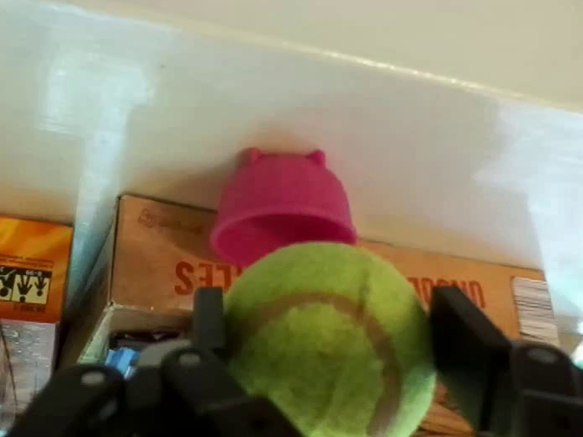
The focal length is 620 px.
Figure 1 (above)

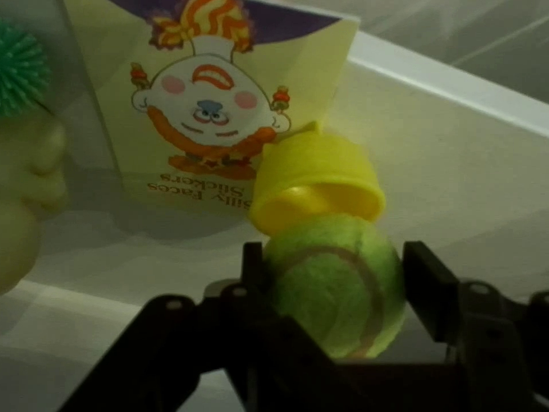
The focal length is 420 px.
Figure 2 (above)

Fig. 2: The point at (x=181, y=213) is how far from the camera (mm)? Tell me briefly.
274 mm.
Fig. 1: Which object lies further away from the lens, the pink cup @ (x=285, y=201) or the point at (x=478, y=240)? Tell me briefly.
The point at (x=478, y=240).
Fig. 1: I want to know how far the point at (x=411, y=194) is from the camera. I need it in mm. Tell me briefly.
287 mm or so.
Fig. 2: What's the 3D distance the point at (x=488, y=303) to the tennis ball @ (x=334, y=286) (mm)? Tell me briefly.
It's about 45 mm.
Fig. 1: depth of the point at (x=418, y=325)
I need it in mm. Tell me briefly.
Looks like 161 mm.
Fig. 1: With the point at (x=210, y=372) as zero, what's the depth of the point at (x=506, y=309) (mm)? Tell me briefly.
Estimated 231 mm.
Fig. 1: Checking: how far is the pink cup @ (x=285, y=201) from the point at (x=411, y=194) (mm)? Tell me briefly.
I'd say 83 mm.
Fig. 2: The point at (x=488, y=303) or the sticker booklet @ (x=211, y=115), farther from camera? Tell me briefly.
The sticker booklet @ (x=211, y=115) is deeper.
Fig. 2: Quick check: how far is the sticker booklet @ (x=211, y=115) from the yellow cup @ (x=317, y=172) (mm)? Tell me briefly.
Close to 58 mm.
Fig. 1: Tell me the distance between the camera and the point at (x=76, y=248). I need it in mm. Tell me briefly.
It's about 326 mm away.
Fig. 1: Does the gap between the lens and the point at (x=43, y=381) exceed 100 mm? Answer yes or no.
yes
